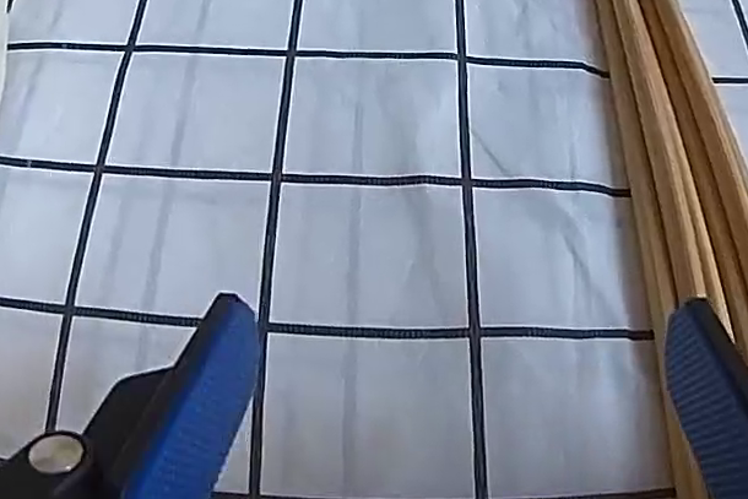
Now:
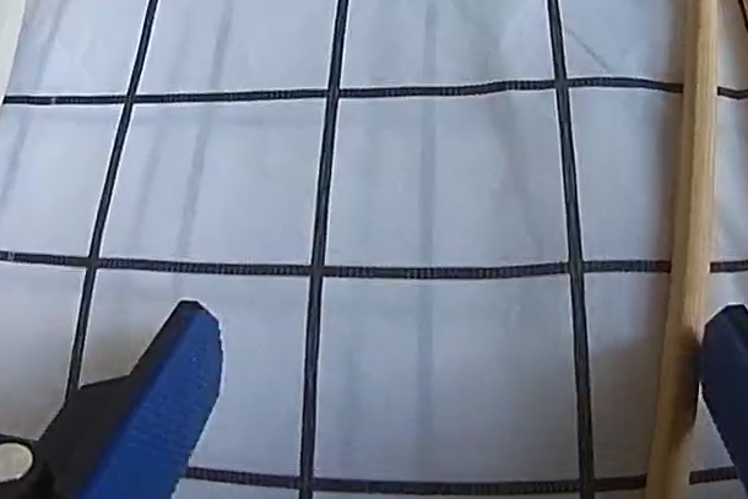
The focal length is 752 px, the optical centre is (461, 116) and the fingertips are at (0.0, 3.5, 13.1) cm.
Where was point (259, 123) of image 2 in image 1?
[212, 198]
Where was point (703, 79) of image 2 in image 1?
[586, 180]
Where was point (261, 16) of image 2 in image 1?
[214, 103]
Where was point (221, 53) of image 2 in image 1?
[179, 133]
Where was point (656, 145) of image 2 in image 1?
[543, 235]
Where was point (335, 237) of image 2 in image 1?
[277, 300]
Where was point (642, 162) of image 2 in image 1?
[531, 250]
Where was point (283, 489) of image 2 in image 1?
out of view
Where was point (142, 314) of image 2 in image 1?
[115, 355]
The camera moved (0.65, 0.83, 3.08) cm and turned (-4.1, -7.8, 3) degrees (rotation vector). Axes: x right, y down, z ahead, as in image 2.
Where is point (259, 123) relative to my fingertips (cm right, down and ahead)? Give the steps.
In image 1: (212, 198)
Lens distortion: too large to triangulate
Depth ≈ 15.0 cm
Right of the camera = (x - centre x) · depth / focal length = (259 - 461) · 15.0 / 752 = -4.0 cm
Down from the camera = (y - centre y) · depth / focal length = (123 - 116) · 15.0 / 752 = 0.1 cm
From the fingertips = (right, down, depth) - fingertips = (-4.0, 0.1, 15.0) - (0.0, 3.5, 13.1) = (-4.0, -3.4, 1.9) cm
Is that point where the fingertips would close? no
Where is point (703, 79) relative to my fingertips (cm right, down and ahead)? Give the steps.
In image 1: (586, 180)
Lens distortion: small
Corrected for the turn = (586, 180) rotated by (4.1, 7.8, -3) degrees = (696, 118)
Shift in y = 118 - 79 = 39 px
Pixels from centre = 118 - 116 = 2 px
Depth = (focal length · move down - pixels from centre · move ahead) / shift = (752 · 0.83 - 2 · 3.08) / 39 = (624.16 - 6.16) / 39 = 618 / 39 = 15.8 cm
Right of the camera ≈ 5.3 cm
Down from the camera ≈ -0.8 cm
From the fingertips = (right, down, depth) - fingertips = (5.3, -0.8, 15.8) - (0.0, 3.5, 13.1) = (5.3, -4.3, 2.7) cm
Is that point where the fingertips would close? no
